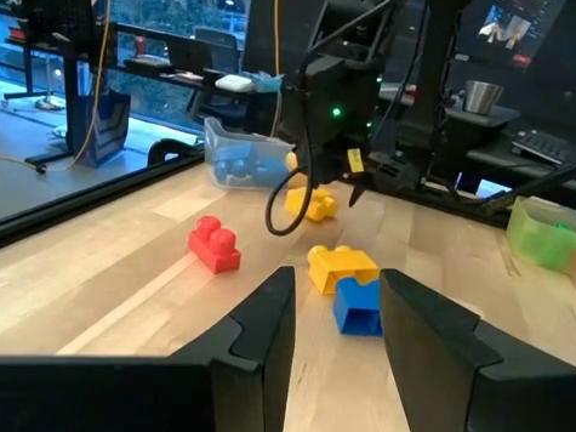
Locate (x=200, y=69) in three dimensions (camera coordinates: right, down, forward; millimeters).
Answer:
(-510, -853, 2298)

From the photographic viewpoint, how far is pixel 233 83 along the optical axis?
2123mm

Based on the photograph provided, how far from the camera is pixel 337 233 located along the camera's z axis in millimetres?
560

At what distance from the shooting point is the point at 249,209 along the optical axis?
57.8 cm

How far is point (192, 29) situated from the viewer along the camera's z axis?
321.5cm

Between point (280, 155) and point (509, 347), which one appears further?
point (280, 155)

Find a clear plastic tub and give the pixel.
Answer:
[238,157]

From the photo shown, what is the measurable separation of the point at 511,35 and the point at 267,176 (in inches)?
40.19

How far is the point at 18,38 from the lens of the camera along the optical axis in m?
2.27

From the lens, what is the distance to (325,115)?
1.289 ft

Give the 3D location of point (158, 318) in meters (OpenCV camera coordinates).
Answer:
(-0.113, 0.089, 0.341)

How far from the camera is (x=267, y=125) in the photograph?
8.159 feet

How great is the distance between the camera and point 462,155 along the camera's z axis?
99.8 cm

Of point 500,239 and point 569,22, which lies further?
point 569,22

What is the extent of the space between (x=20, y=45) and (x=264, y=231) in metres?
2.54

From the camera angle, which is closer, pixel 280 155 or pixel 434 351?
pixel 434 351

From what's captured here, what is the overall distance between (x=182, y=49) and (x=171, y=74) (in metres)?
0.25

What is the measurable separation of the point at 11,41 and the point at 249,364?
296.4cm
